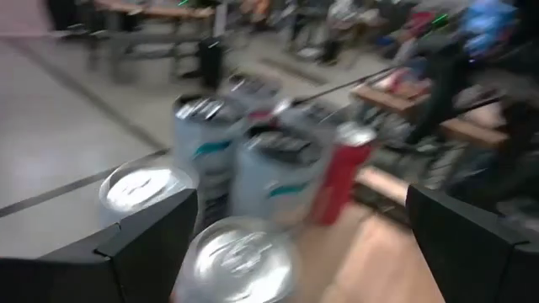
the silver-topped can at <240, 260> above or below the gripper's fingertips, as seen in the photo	below
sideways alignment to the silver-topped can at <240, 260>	left by 26 millimetres
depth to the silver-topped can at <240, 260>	142 millimetres
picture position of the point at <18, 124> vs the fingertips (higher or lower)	higher
